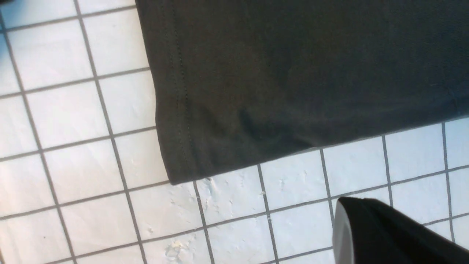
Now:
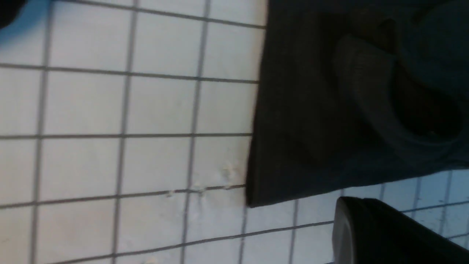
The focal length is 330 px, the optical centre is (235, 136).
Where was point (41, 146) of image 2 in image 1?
[44, 158]
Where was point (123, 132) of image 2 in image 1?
[111, 133]
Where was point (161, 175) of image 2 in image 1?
[162, 165]
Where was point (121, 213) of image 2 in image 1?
[134, 206]
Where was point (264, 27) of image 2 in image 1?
out of view
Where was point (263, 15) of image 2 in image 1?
out of view
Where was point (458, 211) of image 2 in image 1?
out of view
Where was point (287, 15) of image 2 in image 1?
out of view
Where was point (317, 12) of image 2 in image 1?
out of view
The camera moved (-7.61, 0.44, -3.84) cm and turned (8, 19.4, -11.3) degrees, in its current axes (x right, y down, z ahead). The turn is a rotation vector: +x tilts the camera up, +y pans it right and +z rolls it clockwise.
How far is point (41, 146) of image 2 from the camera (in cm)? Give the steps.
Same point in image 1: (44, 158)
Lens distortion: small
Corrected for the turn = (44, 158) rotated by (-8, -19.4, 11.3) degrees = (-161, 155)
Parallax in x = -161 − 41 = -202 px
Pixels from centre = -161 − 235 = -396 px
Depth = (focal length × move right − pixels from centre × move ahead) ÷ parallax = (330 × (-7.61) − (-396) × (-3.84)) ÷ (-202) = (-2511.3 − 1520.64) ÷ (-202) = -4031.94 ÷ (-202) = 20.0 cm
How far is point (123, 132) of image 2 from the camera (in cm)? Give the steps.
Same point in image 1: (111, 133)
Lens distortion: small
Corrected for the turn = (111, 133) rotated by (-8, -19.4, 11.3) degrees = (-43, 141)
Parallax in x = -43 − 123 = -166 px
Pixels from centre = -43 − 235 = -278 px
Depth = (focal length × move right − pixels from centre × move ahead) ÷ parallax = (330 × (-7.61) − (-278) × (-3.84)) ÷ (-166) = (-2511.3 − 1067.52) ÷ (-166) = -3578.82 ÷ (-166) = 21.6 cm
